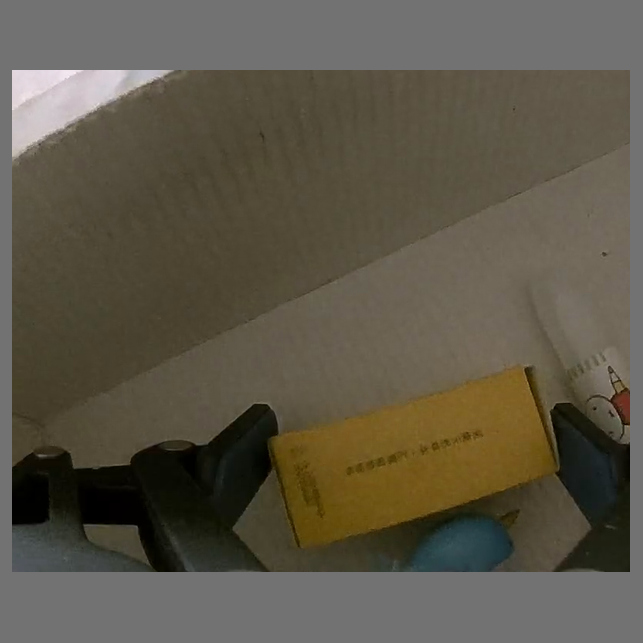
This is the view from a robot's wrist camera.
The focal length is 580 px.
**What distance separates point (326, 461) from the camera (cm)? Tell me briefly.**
13.9 cm.

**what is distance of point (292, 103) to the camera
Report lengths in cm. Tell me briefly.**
It's 10.8 cm away.

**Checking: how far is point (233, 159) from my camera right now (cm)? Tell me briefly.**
11.5 cm or so.

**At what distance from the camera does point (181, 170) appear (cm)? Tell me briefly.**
Around 11.1 cm.

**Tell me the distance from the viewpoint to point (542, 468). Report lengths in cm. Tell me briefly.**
It's roughly 13.3 cm from the lens.

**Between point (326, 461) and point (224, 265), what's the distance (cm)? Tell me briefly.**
~5.5 cm

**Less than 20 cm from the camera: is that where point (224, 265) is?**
Yep

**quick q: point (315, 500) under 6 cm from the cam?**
Nope

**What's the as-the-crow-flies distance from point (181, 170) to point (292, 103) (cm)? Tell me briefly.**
approx 2.6 cm

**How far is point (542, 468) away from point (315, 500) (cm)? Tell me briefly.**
5.6 cm

